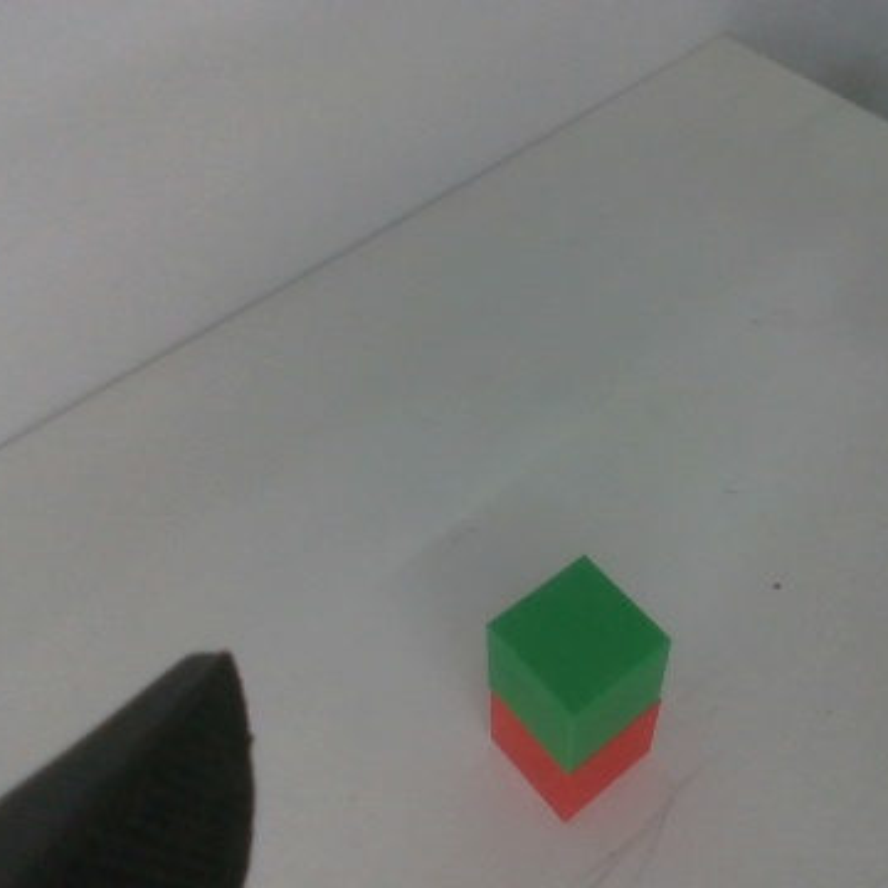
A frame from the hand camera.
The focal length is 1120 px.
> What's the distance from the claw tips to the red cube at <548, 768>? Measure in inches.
14.2
